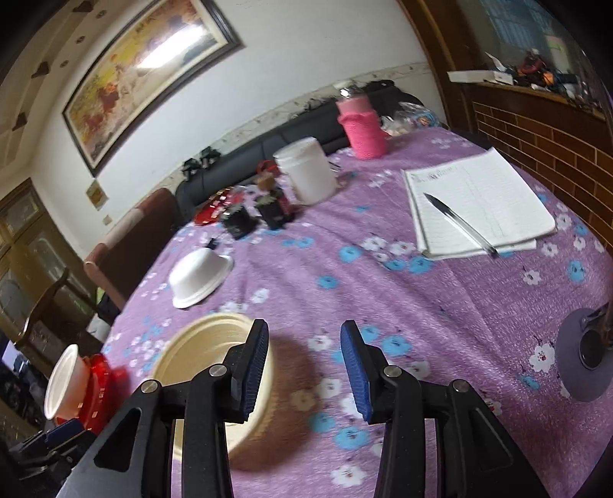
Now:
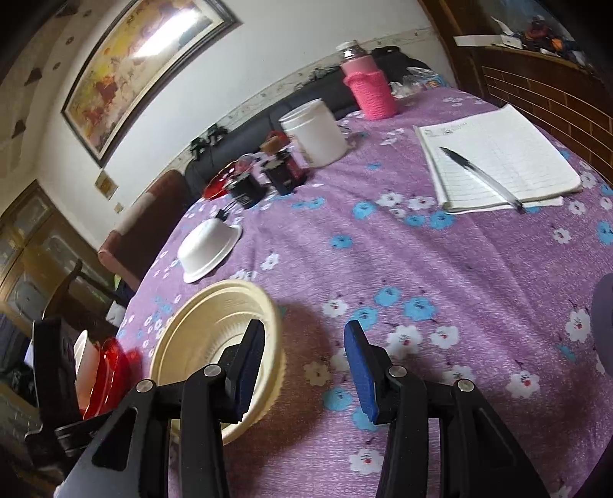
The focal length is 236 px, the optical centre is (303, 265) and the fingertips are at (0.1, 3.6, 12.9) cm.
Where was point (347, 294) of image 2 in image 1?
[331, 330]
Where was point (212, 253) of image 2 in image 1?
[203, 282]
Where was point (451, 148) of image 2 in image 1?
[434, 195]
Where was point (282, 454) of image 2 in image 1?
[271, 471]
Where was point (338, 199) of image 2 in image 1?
[326, 241]
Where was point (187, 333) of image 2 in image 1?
[182, 358]
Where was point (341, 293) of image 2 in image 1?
[326, 330]
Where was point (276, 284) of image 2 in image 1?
[266, 317]
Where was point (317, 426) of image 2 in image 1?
[303, 446]
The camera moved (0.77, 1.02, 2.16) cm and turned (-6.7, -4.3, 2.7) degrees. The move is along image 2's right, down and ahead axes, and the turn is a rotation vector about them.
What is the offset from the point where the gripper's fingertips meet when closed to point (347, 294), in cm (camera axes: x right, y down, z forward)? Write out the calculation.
In image 1: (331, 330)
Lens distortion: small
Corrected for the turn = (331, 330) rotated by (6.7, 4.3, -2.7) degrees = (351, 300)
Shift in y = 300 - 294 = 6 px, too small to triangulate
Estimated depth: about 19.0 cm
Right of the camera = (x - centre x) * depth / focal length = (347 - 303) * 19.0 / 236 = 3.5 cm
Down from the camera = (y - centre y) * depth / focal length = (294 - 265) * 19.0 / 236 = 2.3 cm
Offset = (right, down, depth) - fingertips = (3.5, 2.3, 19.0) - (0.1, 3.6, 12.9) = (3.4, -1.3, 6.1) cm
Between the fingers? no
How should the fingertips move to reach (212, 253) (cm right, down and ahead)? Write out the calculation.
In image 1: (203, 282)
Lens distortion: too large to triangulate
Estimated depth: about 33.2 cm
Right of the camera: about -13.5 cm
Down from the camera: about -1.7 cm
Offset = (right, down, depth) - fingertips = (-13.5, -1.7, 33.2) - (0.1, 3.6, 12.9) = (-13.6, -5.3, 20.3) cm
Between the fingers? no
